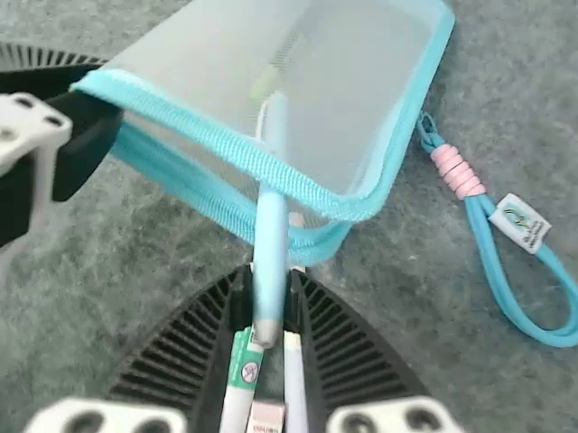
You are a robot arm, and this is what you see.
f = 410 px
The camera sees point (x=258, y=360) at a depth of twenty centimetres.
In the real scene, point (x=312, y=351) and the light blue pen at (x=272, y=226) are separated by five centimetres, point to point.
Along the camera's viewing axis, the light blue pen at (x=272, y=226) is fourteen centimetres out.
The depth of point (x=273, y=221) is fourteen centimetres.
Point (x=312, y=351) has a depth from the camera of ten centimetres.
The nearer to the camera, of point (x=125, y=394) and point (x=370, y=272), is point (x=125, y=394).
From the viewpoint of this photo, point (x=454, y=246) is twenty-three centimetres away.
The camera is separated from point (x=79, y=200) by twenty-three centimetres.
